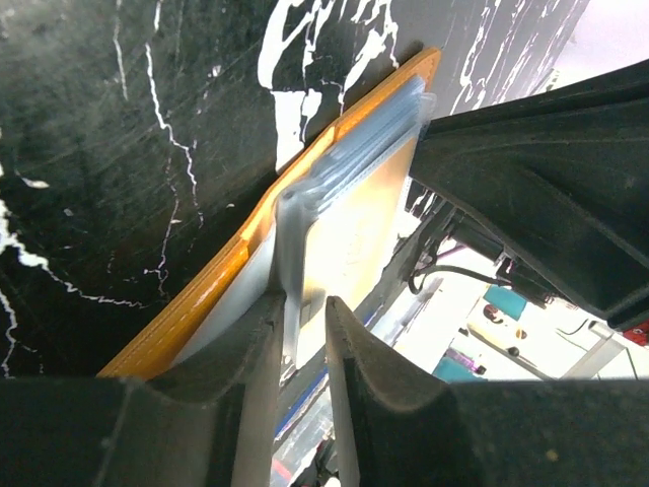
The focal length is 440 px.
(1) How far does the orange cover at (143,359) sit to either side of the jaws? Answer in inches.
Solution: 1.3 inches left to line up with the orange cover at (143,359).
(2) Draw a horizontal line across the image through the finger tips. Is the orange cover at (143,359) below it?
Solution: Yes.
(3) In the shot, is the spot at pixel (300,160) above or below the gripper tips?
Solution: The spot at pixel (300,160) appears above the gripper tips in the shot.
